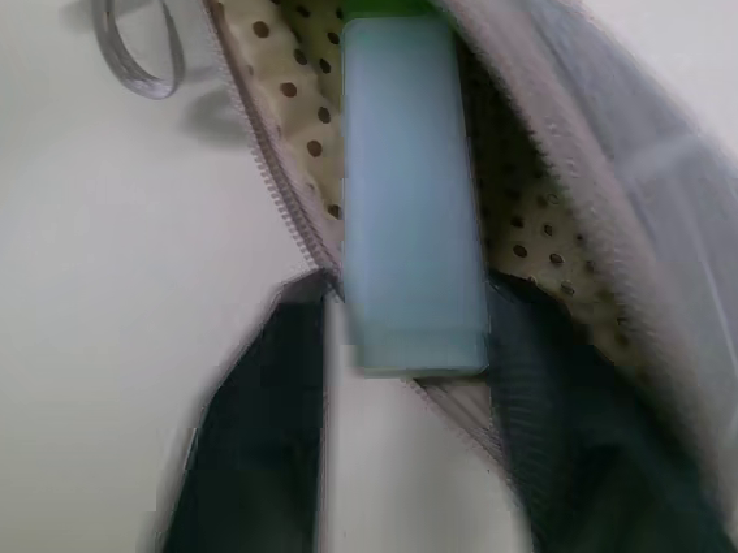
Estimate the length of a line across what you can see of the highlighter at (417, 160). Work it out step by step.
Physical size ≈ 2.3 cm
Edge pixels: (344, 167), (469, 156)
Size in the image = √((469 − 344)² + (167 − 156)²) = 125 px
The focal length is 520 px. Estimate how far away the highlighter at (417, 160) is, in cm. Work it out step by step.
Distance from the camera = focal length × physical size ÷ size in the image = 520 × 2.3 ÷ 125 = 9.6 cm
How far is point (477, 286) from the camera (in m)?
0.085
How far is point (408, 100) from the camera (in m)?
0.097
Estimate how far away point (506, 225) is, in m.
0.104
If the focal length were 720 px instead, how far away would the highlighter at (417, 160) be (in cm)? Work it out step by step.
Distance from the camera = focal length × physical size ÷ size in the image = 720 × 2.3 ÷ 125 = 13.2 cm
